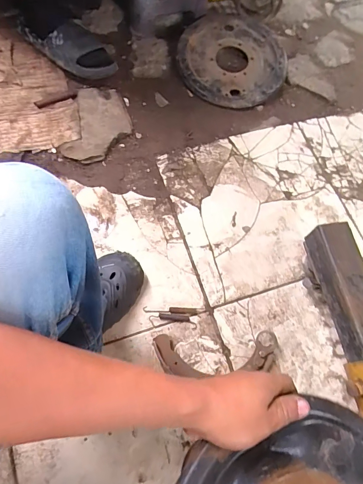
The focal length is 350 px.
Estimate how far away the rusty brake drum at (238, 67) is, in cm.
95.5
